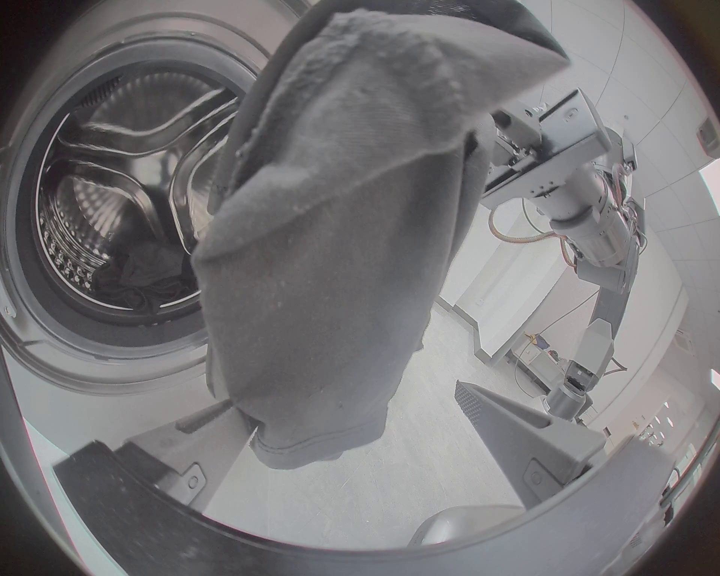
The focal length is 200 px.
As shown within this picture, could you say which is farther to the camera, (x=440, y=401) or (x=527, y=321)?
(x=527, y=321)

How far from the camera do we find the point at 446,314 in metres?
2.222

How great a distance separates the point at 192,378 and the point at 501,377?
2.160m

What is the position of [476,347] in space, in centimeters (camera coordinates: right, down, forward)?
(112.9, 58.7, 165.7)

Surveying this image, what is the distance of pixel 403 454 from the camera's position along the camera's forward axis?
1.707 ft

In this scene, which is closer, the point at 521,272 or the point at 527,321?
the point at 527,321

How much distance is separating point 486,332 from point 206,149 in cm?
227.0

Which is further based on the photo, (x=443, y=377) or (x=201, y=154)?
(x=443, y=377)

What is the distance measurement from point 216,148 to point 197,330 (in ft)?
1.182

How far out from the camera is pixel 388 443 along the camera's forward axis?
0.539 meters

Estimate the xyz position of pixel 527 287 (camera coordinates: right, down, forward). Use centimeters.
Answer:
(149.9, 0.0, 140.4)

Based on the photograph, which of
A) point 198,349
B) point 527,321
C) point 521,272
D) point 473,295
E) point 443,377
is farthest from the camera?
point 473,295

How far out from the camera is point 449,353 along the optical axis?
53.43 inches

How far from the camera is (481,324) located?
206.8cm

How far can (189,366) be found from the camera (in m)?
0.218

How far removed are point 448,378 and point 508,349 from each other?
88.6cm

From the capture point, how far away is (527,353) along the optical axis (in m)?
1.760

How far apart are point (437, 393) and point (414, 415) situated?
0.838 ft

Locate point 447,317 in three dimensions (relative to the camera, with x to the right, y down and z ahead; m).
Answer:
(1.018, 0.353, 2.126)

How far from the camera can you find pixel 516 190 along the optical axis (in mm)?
116

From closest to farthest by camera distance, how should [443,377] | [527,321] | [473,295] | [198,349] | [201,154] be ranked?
[198,349], [201,154], [443,377], [527,321], [473,295]

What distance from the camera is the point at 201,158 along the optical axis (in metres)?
0.275

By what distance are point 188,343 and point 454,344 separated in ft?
5.838
